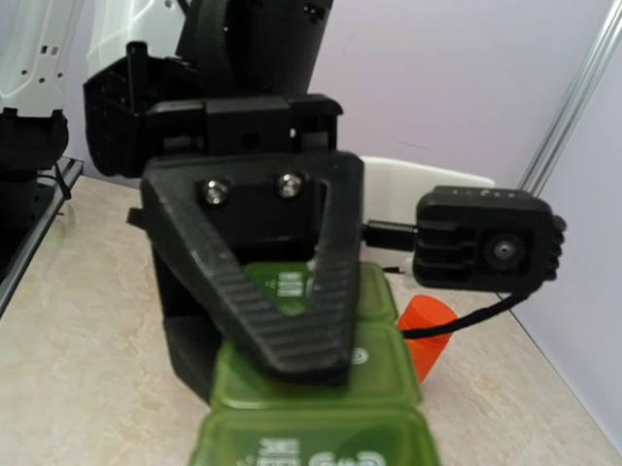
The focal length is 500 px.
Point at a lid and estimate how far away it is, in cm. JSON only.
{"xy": [362, 437], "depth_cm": 7.8}
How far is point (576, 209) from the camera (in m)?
0.756
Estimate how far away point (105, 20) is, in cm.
26.7
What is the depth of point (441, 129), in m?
0.789
